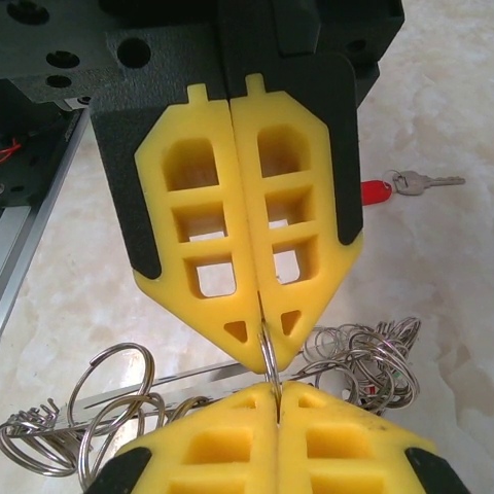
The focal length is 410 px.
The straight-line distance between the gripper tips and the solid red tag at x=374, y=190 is 24 cm.
